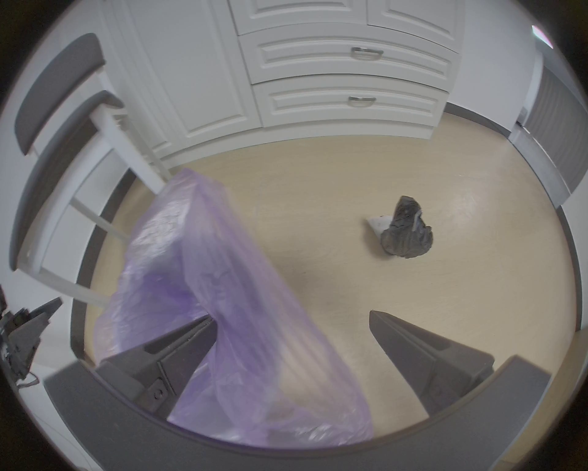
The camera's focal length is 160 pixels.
Q: How far off is the surface at (283, 373) from the surface at (322, 206)?
[A] 23.4 centimeters [B] 12.7 centimeters [C] 43.1 centimeters
A: [C]
Q: Measure the surface at (235, 99) to the surface at (298, 139), straight line.
[A] 30.9 centimeters [B] 15.2 centimeters
A: [A]
Q: Camera distance of the surface at (283, 373)?
[A] 26.9 centimeters [B] 12.4 centimeters [C] 58.4 centimeters
A: [A]
Q: Length of the straight line joining the surface at (230, 102) and the surface at (204, 117)?
[A] 70.8 centimeters [B] 40.8 centimeters [C] 13.5 centimeters [D] 23.5 centimeters
A: [C]
Q: From this vantage point, how far off is the surface at (298, 139)?
[A] 124.7 centimeters [B] 63.9 centimeters
A: [B]
Q: What depth would a depth sensor at the camera report for the surface at (230, 102)?
[A] 84.4 centimeters [B] 46.8 centimeters
A: [B]
Q: What's the distance to the surface at (235, 99) from the camera position?
[A] 45.8 centimeters [B] 92.7 centimeters
A: [A]
